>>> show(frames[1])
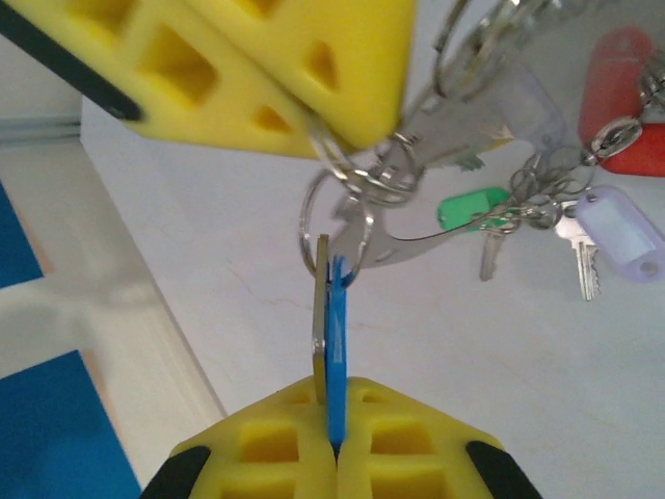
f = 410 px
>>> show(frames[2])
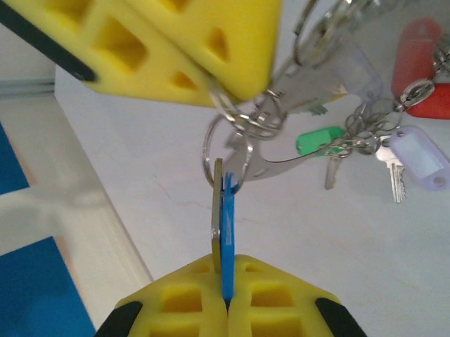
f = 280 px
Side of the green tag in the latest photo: right.
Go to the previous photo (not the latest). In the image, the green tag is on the right.
